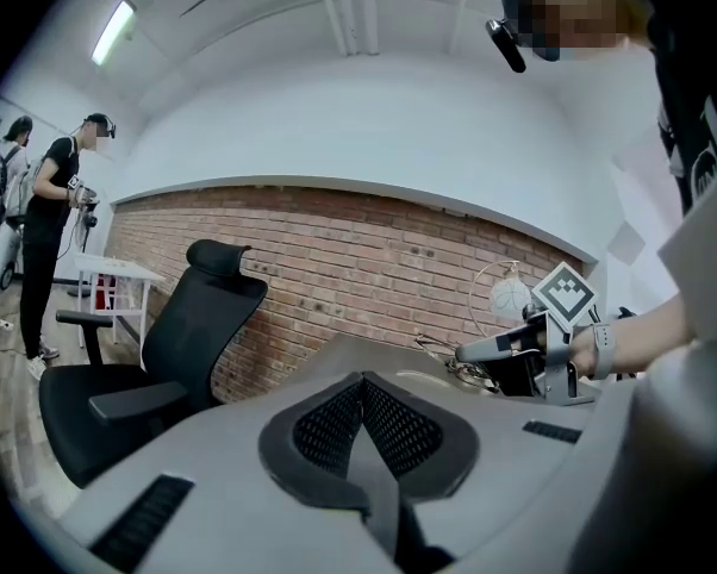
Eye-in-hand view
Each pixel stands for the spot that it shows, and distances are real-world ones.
| straight-line distance the spot at (379, 301) to the spot at (310, 239) | 18.5 inches |
| straight-line distance the spot at (487, 131) to the spot at (393, 192) | 28.0 inches |
| straight-line distance the spot at (456, 150) to the spot at (315, 318) | 43.2 inches |
